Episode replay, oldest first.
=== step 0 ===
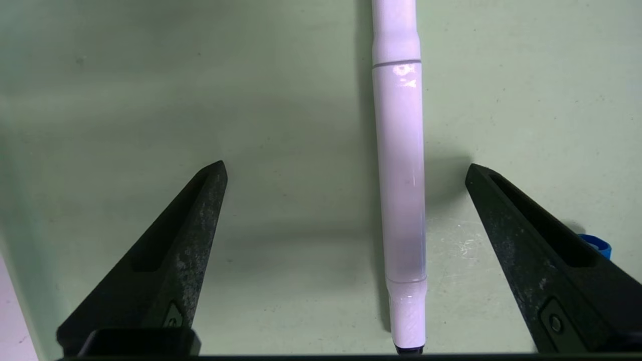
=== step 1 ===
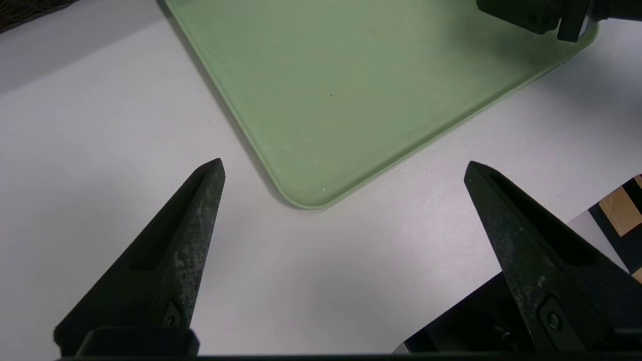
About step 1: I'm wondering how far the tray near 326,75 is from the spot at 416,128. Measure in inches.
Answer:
4.0 in
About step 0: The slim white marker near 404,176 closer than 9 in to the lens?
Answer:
yes
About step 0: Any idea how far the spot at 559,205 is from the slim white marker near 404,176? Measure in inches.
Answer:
2.9 in
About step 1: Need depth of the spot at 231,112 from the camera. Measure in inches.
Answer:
11.6 in
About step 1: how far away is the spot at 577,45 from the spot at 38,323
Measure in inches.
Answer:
22.6 in
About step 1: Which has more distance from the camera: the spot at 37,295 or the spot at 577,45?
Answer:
the spot at 577,45
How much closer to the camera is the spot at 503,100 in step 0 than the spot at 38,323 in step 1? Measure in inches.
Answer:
5.3 in
